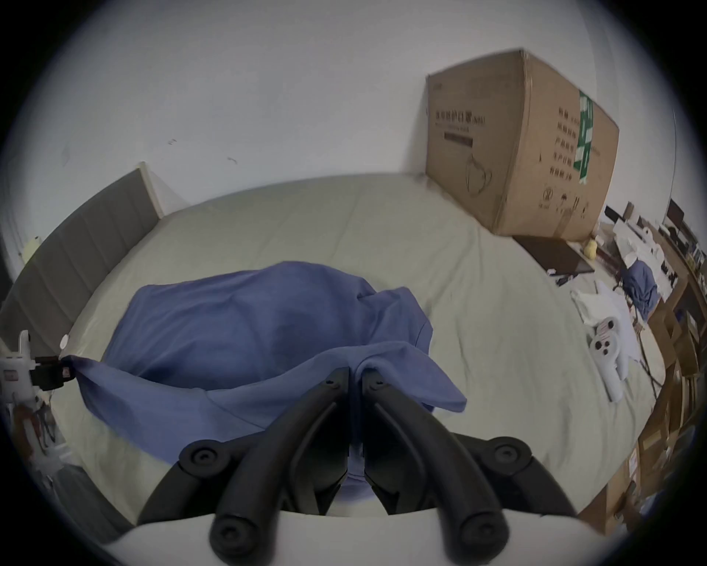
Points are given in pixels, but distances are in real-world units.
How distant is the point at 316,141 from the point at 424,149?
49.9cm

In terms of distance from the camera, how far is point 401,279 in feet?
1.144

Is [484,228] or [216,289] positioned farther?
[484,228]

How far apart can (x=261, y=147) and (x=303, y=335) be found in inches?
36.95

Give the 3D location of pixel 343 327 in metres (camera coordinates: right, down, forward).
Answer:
(-0.013, 0.055, 0.255)

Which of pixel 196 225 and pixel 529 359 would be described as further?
pixel 196 225

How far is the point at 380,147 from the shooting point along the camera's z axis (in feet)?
2.709

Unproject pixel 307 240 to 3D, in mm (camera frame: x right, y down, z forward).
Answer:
(-102, -98, 457)

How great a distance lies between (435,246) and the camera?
41.8 cm

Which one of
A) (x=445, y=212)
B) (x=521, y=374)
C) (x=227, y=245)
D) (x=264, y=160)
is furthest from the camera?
(x=264, y=160)

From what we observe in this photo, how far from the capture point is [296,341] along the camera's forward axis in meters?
0.249

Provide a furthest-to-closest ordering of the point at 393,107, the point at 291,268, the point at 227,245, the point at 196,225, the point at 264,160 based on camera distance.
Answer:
the point at 264,160 → the point at 393,107 → the point at 196,225 → the point at 227,245 → the point at 291,268

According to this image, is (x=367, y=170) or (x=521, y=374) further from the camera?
(x=367, y=170)

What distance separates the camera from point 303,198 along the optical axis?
66.9cm

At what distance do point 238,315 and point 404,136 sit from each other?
3.181ft

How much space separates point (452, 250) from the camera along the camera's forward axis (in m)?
0.403

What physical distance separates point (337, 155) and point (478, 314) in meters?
0.883

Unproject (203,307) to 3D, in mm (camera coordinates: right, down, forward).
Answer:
(-257, 41, 300)

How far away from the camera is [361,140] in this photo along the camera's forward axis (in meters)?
0.799

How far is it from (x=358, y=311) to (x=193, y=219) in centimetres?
85.6

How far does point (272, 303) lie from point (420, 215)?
0.438m

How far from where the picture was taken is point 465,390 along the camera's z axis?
20.5cm

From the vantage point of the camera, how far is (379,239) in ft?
1.452
